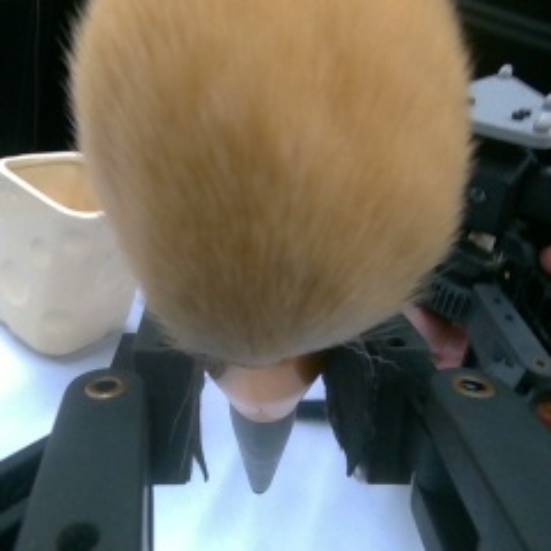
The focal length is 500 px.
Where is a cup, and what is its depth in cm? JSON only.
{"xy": [60, 276], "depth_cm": 28.8}
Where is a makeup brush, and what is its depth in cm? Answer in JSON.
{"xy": [272, 120], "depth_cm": 5.1}
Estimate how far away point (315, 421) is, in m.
0.35
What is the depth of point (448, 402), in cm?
6.8
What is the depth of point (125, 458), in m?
0.06
